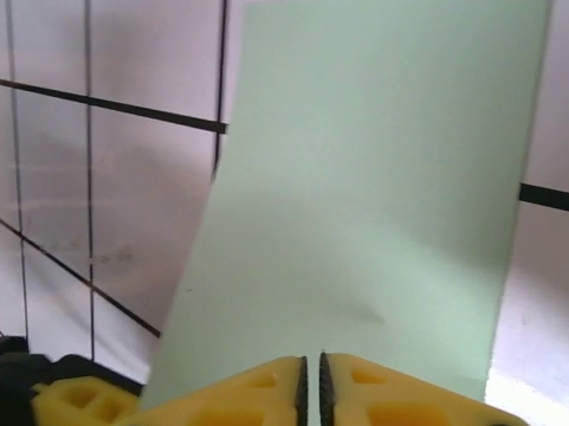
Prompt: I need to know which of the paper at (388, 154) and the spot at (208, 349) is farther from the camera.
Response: It would be the spot at (208, 349).

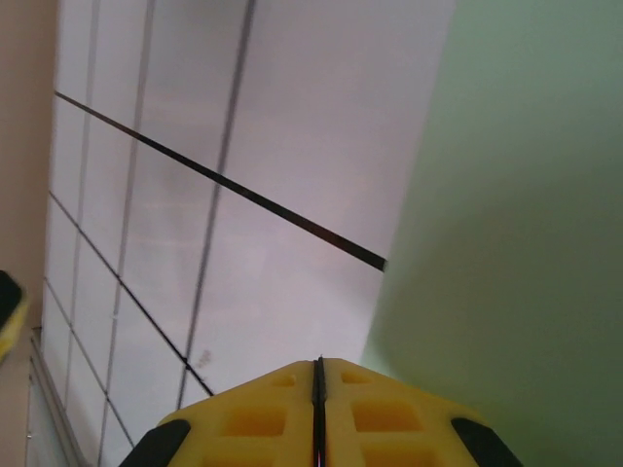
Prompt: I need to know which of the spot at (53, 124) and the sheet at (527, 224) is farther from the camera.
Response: It would be the spot at (53, 124).

